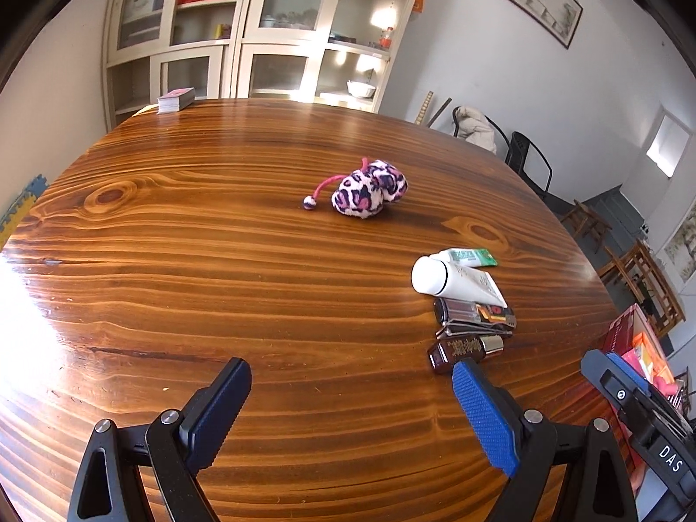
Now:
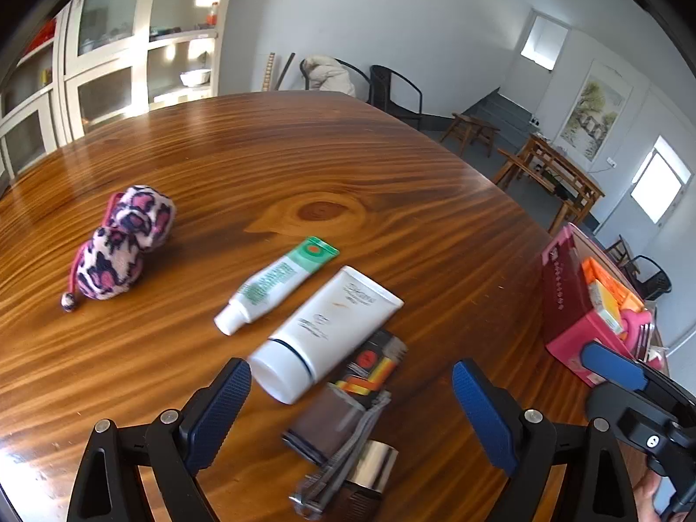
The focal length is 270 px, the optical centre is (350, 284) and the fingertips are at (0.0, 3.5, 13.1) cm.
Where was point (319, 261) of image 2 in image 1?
[487, 262]
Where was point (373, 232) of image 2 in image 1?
[511, 258]
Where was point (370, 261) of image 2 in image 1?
[508, 271]
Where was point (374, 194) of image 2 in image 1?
[514, 237]
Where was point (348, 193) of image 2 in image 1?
[499, 229]
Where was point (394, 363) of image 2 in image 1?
[507, 323]
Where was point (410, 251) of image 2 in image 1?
[529, 277]
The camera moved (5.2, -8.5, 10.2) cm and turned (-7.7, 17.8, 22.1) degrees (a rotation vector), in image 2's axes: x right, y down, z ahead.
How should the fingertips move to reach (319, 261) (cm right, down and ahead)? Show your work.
In image 1: (487, 262)
Lens distortion: too large to triangulate
Depth by eye ≈ 17.8 cm
Right of the camera = (x − centre x) × depth ÷ focal length = (319 − 350) × 17.8 ÷ 270 = -2.0 cm
Down from the camera = (y − centre y) × depth ÷ focal length = (261 − 284) × 17.8 ÷ 270 = -1.5 cm
From the fingertips = (right, down, depth) − fingertips = (-2.0, -1.5, 17.8) − (0.0, 3.5, 13.1) = (-2.0, -5.0, 4.7) cm
Between the fingers? no
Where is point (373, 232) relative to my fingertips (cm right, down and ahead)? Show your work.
In image 1: (511, 258)
Lens distortion: too large to triangulate
Depth by eye ≈ 22.1 cm
Right of the camera = (x − centre x) × depth ÷ focal length = (373 − 350) × 22.1 ÷ 270 = 1.9 cm
Down from the camera = (y − centre y) × depth ÷ focal length = (232 − 284) × 22.1 ÷ 270 = -4.3 cm
From the fingertips = (right, down, depth) − fingertips = (1.9, -4.3, 22.1) − (0.0, 3.5, 13.1) = (1.9, -7.8, 9.0) cm
Between the fingers? no
